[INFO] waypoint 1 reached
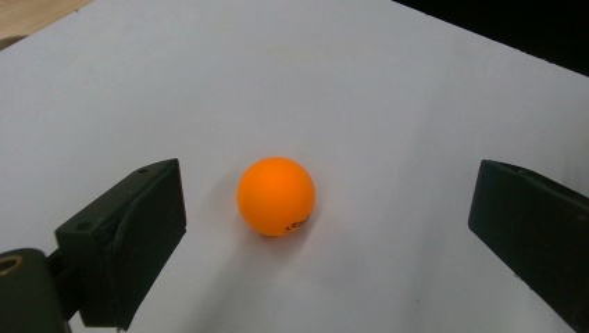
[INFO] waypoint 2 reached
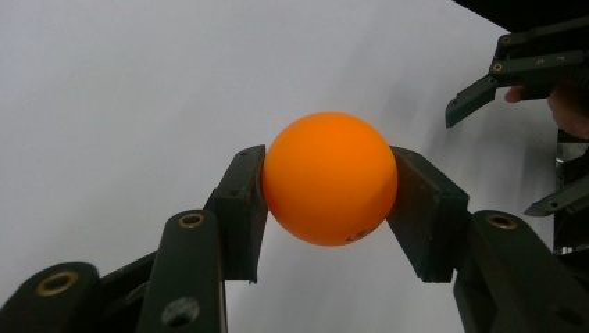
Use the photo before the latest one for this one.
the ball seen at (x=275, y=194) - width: 4cm
